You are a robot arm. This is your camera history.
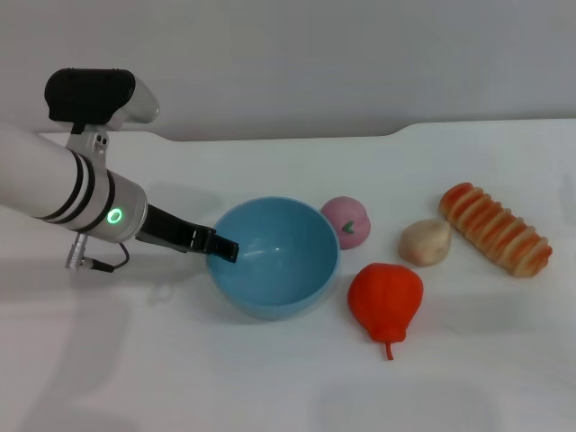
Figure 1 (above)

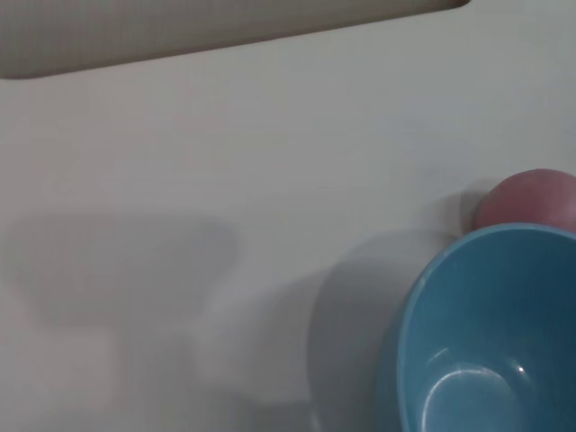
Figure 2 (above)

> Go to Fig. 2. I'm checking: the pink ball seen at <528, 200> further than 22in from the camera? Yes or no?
No
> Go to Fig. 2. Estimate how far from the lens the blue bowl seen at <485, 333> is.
10.1in
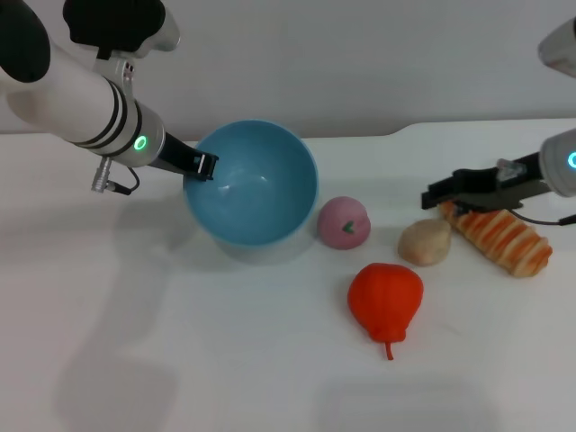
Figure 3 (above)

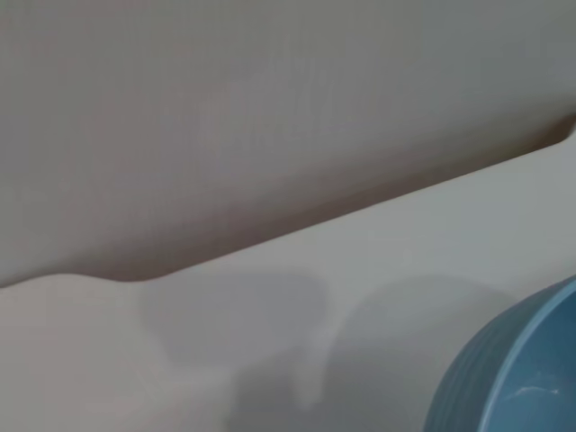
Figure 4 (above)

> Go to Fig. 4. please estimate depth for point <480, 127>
15.7in
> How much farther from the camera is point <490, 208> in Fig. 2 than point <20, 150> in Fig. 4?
2.1in
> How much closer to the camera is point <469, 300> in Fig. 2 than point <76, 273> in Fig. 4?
3.5in
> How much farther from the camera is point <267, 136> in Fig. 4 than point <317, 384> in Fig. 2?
1.9in
